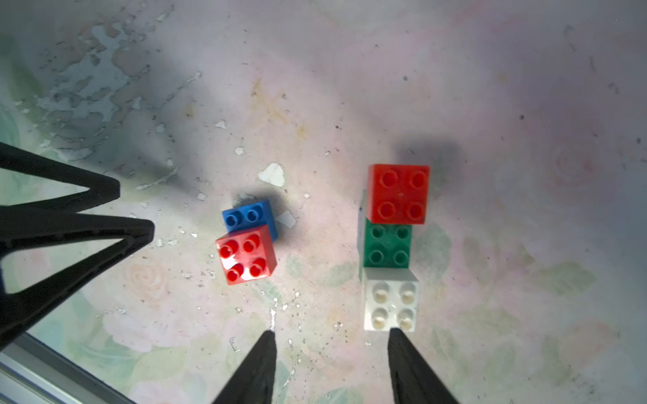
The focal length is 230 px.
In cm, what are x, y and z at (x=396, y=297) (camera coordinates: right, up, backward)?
(4.3, -5.1, -13.6)

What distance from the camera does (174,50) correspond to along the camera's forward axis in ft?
0.58

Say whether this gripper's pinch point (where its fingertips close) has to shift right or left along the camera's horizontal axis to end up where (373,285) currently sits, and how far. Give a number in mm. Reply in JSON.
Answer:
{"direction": "right", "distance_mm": 28}

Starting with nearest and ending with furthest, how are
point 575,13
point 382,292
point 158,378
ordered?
1. point 382,292
2. point 575,13
3. point 158,378

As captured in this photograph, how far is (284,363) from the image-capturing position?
21.0cm

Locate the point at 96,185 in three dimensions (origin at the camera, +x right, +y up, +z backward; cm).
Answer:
(-14.1, 1.2, -13.9)

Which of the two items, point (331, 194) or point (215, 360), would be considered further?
point (215, 360)

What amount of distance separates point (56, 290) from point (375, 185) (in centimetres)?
16.1

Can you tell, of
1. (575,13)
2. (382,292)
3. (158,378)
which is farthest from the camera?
(158,378)

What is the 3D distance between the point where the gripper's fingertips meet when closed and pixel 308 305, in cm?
11.2

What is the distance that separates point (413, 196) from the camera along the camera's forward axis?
12.8 centimetres

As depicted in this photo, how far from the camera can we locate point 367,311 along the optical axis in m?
0.14

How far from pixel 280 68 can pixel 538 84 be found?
202mm

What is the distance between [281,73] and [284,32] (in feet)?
0.09

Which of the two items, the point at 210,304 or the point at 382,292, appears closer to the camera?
the point at 382,292

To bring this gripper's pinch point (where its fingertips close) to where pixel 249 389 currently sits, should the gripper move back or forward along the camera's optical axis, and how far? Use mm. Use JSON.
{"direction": "back", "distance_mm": 30}

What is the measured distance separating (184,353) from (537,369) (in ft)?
1.07

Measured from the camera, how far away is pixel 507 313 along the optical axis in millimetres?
202

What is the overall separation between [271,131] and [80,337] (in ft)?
0.82

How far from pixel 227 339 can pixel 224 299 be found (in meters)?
0.04

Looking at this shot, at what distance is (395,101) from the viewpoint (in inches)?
7.03

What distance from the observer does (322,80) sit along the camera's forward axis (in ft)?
0.58

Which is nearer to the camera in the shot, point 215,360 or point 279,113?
point 279,113

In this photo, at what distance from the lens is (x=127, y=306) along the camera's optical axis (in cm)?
20.3

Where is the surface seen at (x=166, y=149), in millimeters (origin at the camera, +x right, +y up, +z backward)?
(-129, 43, -185)

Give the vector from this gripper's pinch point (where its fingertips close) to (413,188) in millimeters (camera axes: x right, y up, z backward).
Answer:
(49, 60, -31)

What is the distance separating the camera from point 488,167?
0.610 ft
